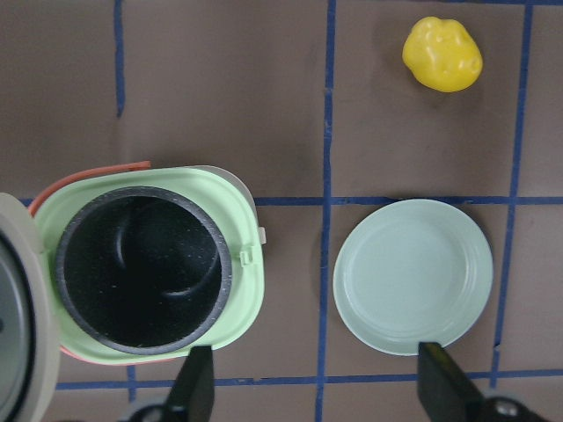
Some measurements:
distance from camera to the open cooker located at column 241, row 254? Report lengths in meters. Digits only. 0.322
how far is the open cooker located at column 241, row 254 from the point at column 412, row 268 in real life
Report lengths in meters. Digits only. 0.277
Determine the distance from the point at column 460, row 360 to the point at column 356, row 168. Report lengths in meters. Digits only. 0.297
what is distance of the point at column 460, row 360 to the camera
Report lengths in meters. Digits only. 0.546
